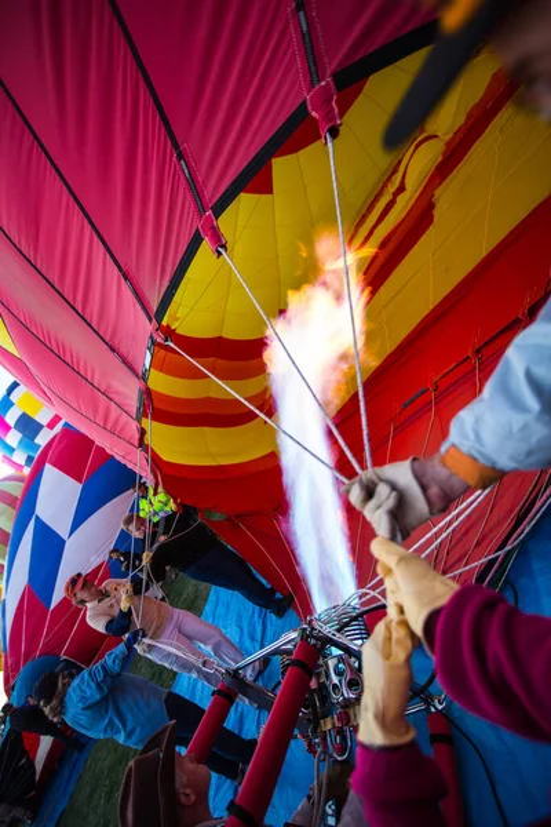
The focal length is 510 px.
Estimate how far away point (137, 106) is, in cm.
209.0
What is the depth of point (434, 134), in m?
2.660
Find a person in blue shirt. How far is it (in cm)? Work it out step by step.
Location: (132, 709)
Edge pixels: (39, 678), (254, 750)
Span in the image = √((254 − 39)² + (750 − 678)²) = 227 px
True span ≈ 129.2 cm
Distance = focal length × true span ÷ span in the image = 510 × 129.2 ÷ 227 = 290.3 cm
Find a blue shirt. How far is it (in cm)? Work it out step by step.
Location: (115, 702)
Edge pixels: (69, 687), (167, 721)
Span in the image = √((167 − 69)² + (721 − 687)²) = 104 px
True span ≈ 58.5 cm
Distance = focal length × true span ÷ span in the image = 510 × 58.5 ÷ 104 = 286.9 cm
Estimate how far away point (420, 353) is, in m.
3.281
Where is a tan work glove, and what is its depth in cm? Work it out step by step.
Location: (386, 685)
Edge pixels: (382, 746), (391, 618)
Span in the image = √((391 − 382)² + (746 − 618)²) = 128 px
True span ≈ 27.7 cm
Distance = focal length × true span ÷ span in the image = 510 × 27.7 ÷ 128 = 110.4 cm
